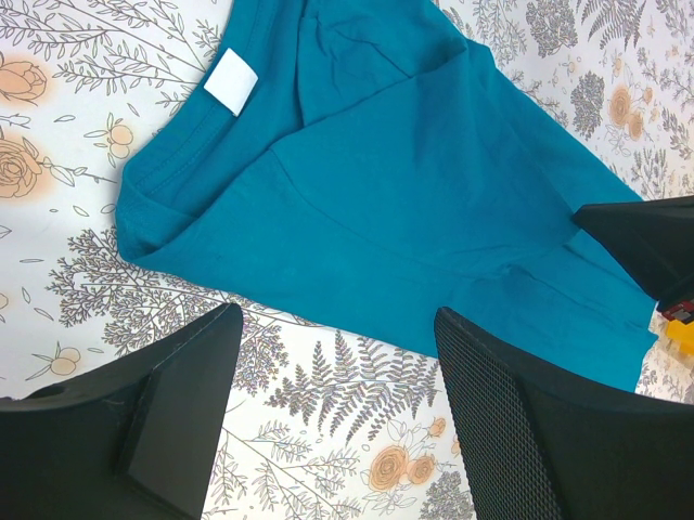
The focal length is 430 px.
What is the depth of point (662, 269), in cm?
28.4
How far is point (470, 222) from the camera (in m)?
0.330
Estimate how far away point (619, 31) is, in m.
0.415
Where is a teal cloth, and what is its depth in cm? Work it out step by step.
Position in the image: (386, 184)
Opposite edges: (364, 334), (457, 31)
Size in pixels = √((457 - 364)² + (334 - 31)²) = 317 px
True size ≈ 22.5 cm
Distance = focal length · true size / size in pixels = 430 · 22.5 / 317 = 30.5 cm
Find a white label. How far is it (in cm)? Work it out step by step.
Position in the image: (232, 80)
Opposite edges: (218, 99), (247, 65)
Size in pixels = √((247 - 218)² + (99 - 65)²) = 45 px
True size ≈ 2.5 cm
Distance = focal length · true size / size in pixels = 430 · 2.5 / 45 = 23.9 cm
